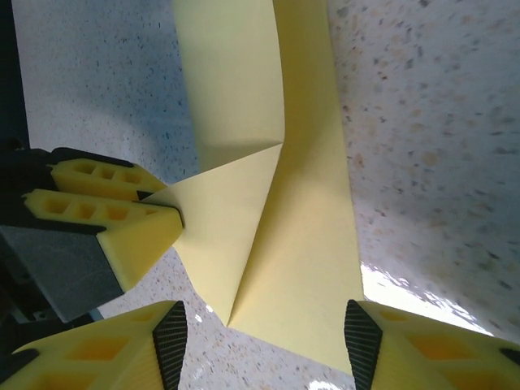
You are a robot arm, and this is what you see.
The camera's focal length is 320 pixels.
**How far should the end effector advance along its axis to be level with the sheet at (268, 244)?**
It's 6 centimetres.

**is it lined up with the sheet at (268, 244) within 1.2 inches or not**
Yes

